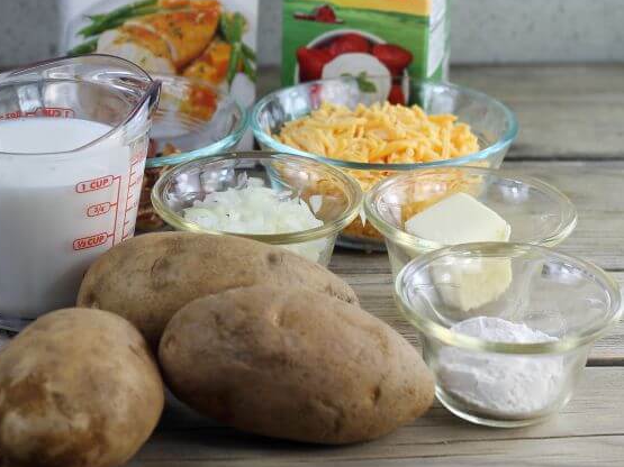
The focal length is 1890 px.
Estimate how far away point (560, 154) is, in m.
0.94
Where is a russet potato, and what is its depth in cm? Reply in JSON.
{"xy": [192, 275], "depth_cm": 69.3}
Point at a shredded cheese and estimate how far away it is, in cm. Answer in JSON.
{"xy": [378, 138], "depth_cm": 83.7}
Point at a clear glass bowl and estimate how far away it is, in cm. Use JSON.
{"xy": [412, 93], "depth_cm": 91.4}
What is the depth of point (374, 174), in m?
0.81
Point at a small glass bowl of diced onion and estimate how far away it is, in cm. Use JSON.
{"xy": [260, 199], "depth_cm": 78.3}
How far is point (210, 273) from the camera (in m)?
0.69
